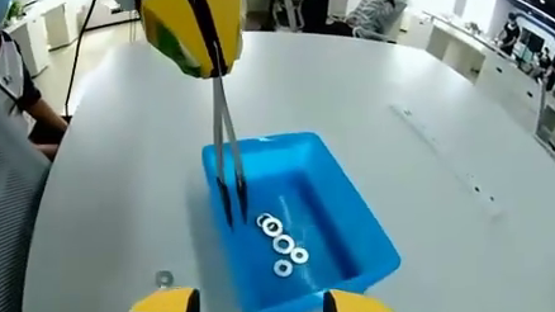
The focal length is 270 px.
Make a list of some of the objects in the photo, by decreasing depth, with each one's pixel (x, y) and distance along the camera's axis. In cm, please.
1. white cabinet: [60, 20]; 249.0 cm
2. white cabinet: [418, 29]; 245.5 cm
3. metal washer: [273, 227]; 25.2 cm
4. metal washer: [298, 255]; 23.3 cm
5. metal washer: [283, 268]; 22.3 cm
6. metal washer: [164, 278]; 20.5 cm

